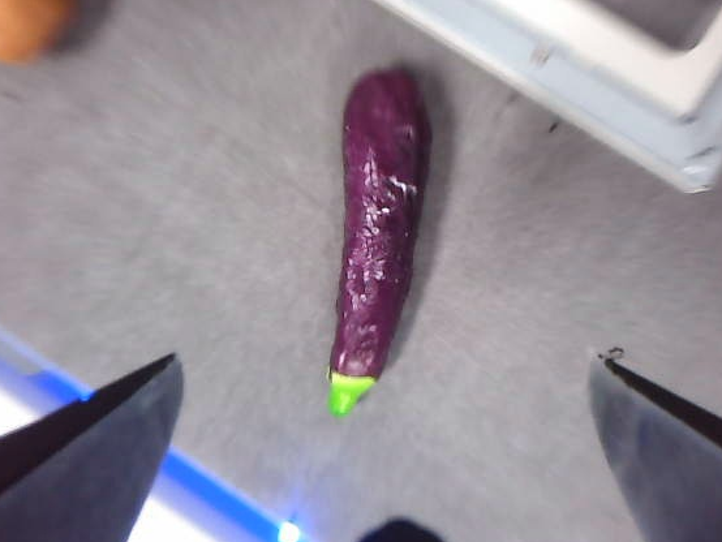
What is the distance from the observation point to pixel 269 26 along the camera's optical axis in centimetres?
29.4

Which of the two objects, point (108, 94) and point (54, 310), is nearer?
point (108, 94)

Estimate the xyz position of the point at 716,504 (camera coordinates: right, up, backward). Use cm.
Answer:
(5.2, -3.4, -8.5)

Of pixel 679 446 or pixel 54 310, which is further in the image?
pixel 54 310

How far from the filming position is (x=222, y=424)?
1.073ft

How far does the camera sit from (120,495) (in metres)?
0.10

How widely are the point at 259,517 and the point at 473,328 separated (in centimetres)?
15.9

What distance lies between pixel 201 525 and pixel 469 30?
29.3cm

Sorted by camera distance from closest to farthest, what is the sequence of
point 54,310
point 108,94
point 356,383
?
point 356,383 < point 108,94 < point 54,310

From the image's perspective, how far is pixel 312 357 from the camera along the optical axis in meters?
0.31

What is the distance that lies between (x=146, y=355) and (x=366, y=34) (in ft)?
0.67

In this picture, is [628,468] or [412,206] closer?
[628,468]

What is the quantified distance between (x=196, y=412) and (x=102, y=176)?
0.445 feet

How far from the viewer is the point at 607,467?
0.12 metres

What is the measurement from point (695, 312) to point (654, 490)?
21.2 centimetres

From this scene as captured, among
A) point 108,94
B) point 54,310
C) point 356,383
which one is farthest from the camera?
point 54,310

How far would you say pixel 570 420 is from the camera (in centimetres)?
29.8

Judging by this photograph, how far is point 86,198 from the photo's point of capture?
0.32 metres

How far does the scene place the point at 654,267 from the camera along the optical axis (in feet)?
0.92

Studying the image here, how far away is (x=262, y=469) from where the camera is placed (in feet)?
1.07

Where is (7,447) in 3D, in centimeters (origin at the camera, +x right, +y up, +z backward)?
(-5.1, -2.6, -8.9)

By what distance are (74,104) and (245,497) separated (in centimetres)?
22.9

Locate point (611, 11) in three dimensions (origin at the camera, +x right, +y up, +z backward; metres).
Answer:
(0.118, 0.123, -0.270)
